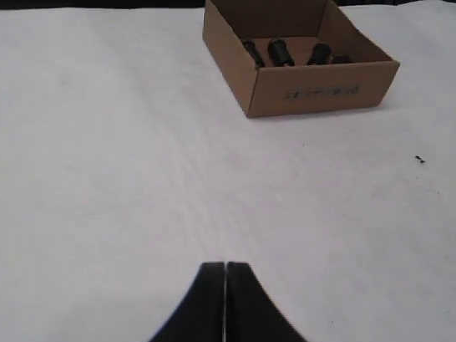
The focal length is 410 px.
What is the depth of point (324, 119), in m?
0.423
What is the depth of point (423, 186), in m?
0.371
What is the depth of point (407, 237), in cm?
32.5
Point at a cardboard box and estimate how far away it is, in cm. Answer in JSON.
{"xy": [267, 91], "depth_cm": 38.3}
